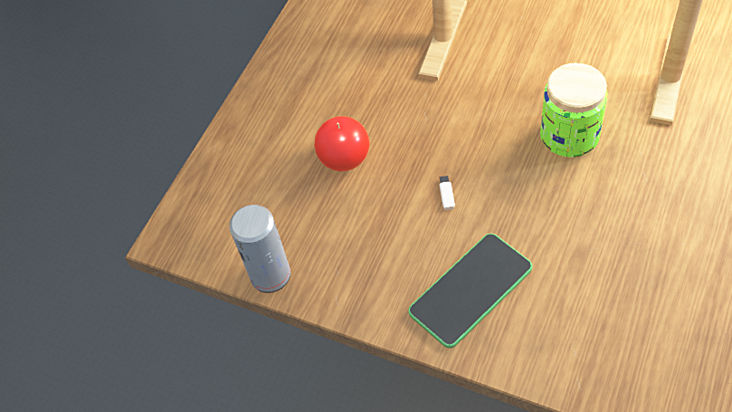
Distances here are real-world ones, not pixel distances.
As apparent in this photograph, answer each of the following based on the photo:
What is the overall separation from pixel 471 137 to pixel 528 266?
0.731 feet

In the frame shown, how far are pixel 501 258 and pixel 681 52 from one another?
0.379 m

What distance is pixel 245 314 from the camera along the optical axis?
193.6 centimetres

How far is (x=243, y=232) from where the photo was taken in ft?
3.539

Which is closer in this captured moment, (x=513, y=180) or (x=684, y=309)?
(x=684, y=309)

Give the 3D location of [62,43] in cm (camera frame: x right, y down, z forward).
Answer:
(-80.2, -43.1, 243.1)

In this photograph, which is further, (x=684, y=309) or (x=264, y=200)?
(x=264, y=200)

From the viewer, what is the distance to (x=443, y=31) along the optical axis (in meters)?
1.357

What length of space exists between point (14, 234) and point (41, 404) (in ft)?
1.430

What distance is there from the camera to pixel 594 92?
1.172 m

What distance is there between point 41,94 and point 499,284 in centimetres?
159.3

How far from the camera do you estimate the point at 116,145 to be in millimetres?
2222

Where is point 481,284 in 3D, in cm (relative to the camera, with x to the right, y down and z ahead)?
(14.5, 9.8, 115.3)

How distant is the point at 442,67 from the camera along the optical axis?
4.443 feet

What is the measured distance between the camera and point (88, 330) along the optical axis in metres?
1.952

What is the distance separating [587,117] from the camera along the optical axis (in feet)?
3.865

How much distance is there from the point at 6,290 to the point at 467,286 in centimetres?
126.9

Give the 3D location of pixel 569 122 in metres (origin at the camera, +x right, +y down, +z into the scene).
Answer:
(0.262, -0.107, 1.188)

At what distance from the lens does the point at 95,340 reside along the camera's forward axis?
1.936m

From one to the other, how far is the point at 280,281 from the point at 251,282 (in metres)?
0.038
